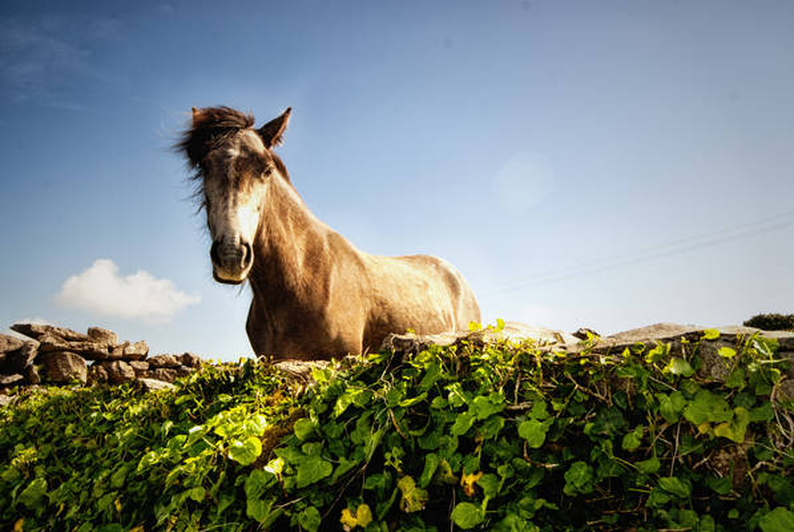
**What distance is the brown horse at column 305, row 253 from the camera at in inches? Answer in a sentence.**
From the lens, the brown horse at column 305, row 253 is about 68.9 in away.

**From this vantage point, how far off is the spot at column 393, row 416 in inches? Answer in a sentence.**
The depth of the spot at column 393, row 416 is 30.0 in.

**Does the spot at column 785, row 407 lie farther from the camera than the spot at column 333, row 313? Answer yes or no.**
No

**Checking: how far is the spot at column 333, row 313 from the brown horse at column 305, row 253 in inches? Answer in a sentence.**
Between the spot at column 333, row 313 and the brown horse at column 305, row 253, the distance is 10.0 in.

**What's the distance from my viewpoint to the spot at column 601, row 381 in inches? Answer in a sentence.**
The distance from the camera to the spot at column 601, row 381 is 29.6 in.

